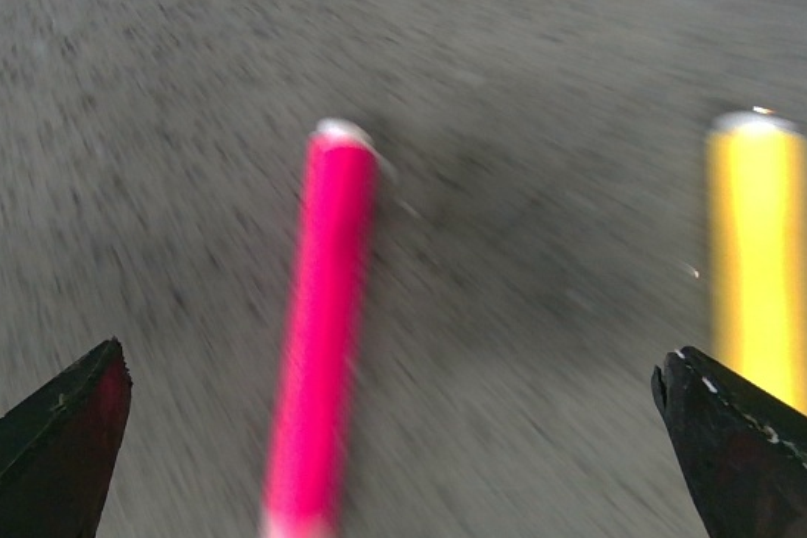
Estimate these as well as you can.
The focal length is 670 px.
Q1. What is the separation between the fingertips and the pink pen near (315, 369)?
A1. About 0.062 meters.

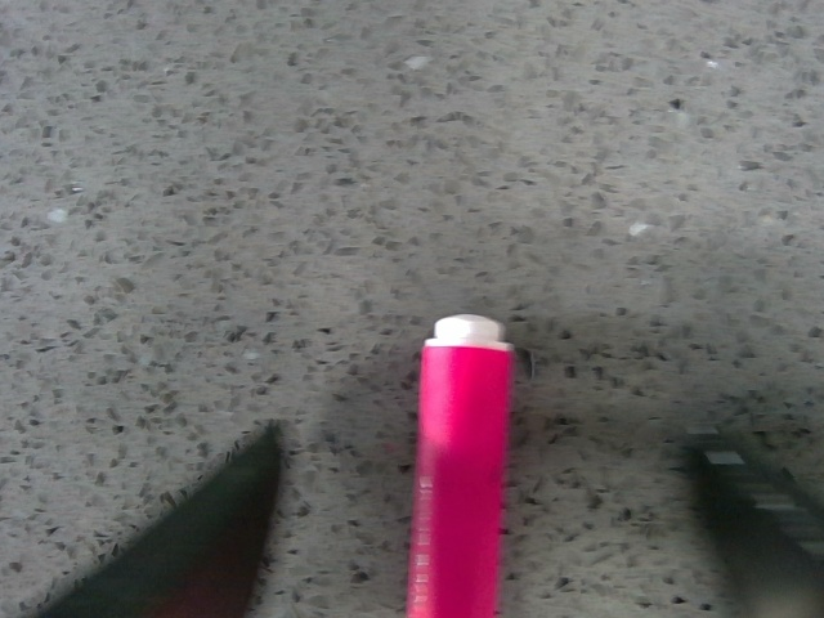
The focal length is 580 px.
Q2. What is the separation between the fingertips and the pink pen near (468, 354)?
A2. About 0.017 meters.

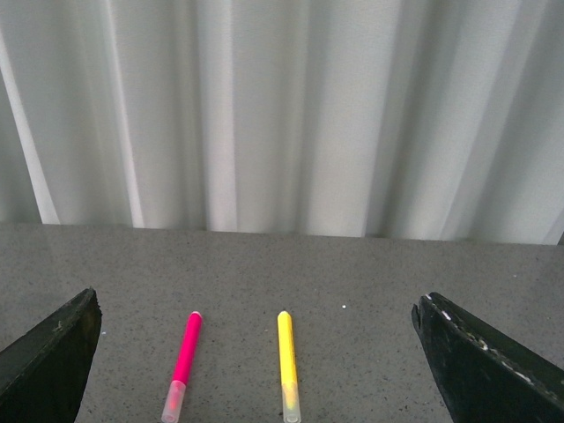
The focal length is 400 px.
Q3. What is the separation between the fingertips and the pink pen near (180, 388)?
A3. About 0.319 meters.

